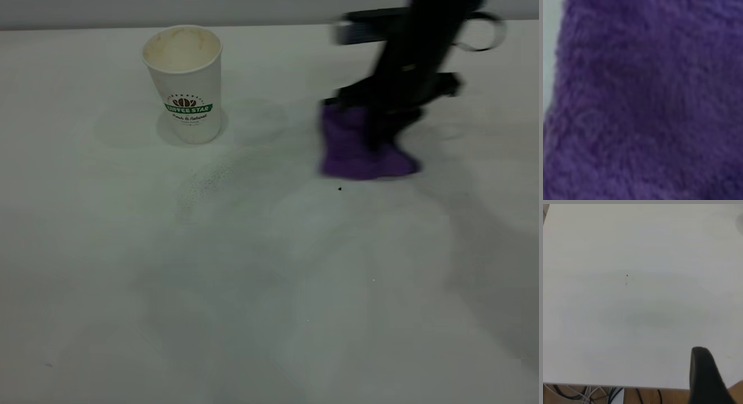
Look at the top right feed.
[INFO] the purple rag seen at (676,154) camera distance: 125 millimetres.
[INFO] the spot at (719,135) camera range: 125 millimetres.
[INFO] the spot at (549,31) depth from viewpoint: 125 millimetres.
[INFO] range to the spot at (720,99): 123 millimetres.
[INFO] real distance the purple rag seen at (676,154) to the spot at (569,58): 33 millimetres.
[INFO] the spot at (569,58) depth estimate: 123 millimetres.
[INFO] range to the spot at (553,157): 125 millimetres.
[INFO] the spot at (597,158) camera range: 124 millimetres.
